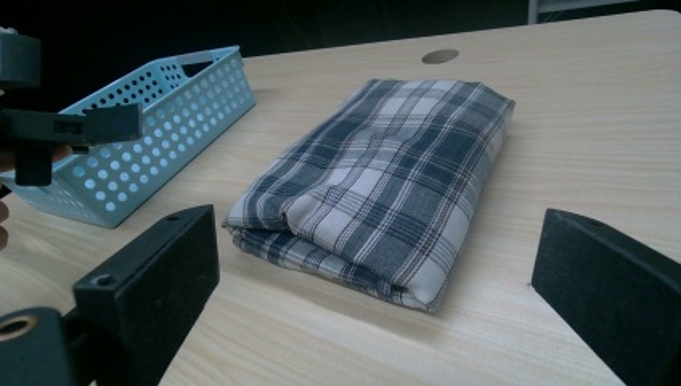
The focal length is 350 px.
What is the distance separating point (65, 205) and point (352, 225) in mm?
350

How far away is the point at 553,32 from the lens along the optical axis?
43.4 cm

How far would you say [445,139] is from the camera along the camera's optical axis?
0.790 ft

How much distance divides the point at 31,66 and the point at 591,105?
1.282 ft

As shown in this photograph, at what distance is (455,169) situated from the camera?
221mm

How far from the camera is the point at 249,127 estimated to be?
47.7 cm

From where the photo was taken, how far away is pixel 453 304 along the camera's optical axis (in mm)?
201

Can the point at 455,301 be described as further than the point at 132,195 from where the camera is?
No

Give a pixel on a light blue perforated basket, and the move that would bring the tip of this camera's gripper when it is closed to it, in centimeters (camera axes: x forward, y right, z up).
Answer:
(151,121), offset (28.0, -22.1, 8.7)

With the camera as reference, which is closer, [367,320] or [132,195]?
[367,320]

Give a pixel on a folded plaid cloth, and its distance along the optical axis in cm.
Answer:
[386,176], 22.9 cm

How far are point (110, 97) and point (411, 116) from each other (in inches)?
19.64

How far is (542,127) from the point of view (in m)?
0.30

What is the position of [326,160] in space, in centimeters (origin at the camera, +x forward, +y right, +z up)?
(27.0, -1.0, 2.5)

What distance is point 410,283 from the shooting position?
18.8cm

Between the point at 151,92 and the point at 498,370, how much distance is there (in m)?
0.63

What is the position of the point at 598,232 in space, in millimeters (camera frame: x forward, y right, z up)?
(70, 52, -8)

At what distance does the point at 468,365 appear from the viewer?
0.571 feet

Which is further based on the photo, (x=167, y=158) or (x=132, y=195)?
(x=167, y=158)
